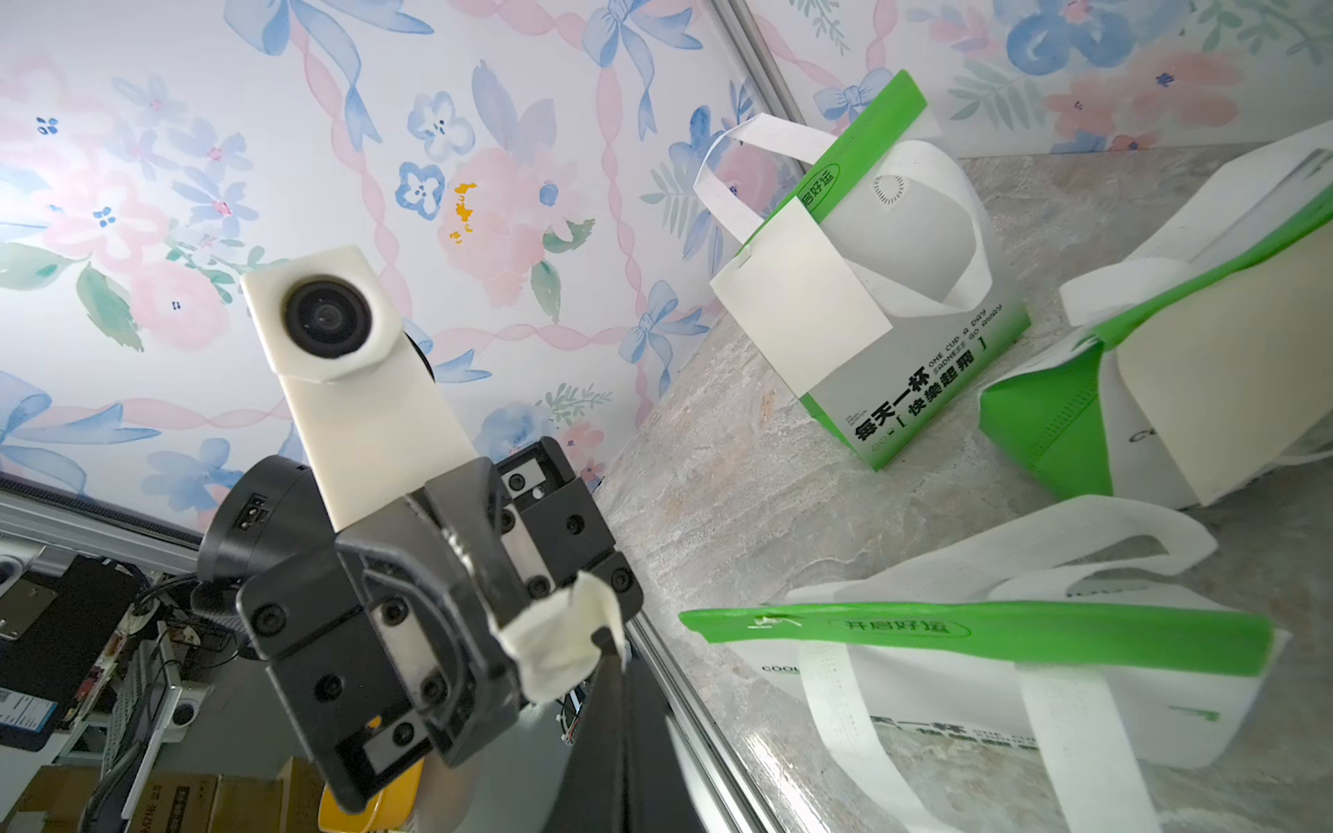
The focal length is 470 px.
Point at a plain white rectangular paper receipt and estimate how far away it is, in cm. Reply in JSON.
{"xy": [793, 296], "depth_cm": 38.3}
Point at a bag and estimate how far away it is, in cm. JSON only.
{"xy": [863, 287], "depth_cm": 37.2}
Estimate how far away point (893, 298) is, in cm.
37.1
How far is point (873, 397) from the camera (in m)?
0.445
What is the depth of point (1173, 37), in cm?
40.9
